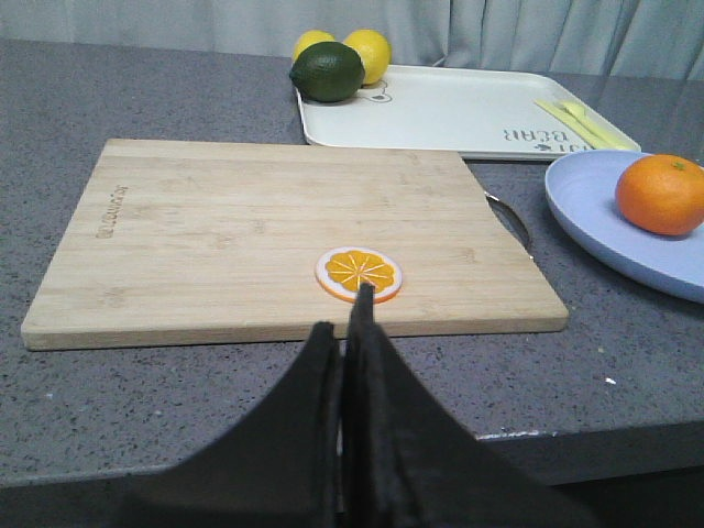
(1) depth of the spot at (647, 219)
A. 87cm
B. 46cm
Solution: B
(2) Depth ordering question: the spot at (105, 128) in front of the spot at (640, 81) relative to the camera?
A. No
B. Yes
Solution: B
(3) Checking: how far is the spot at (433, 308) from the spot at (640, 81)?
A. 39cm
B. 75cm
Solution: B
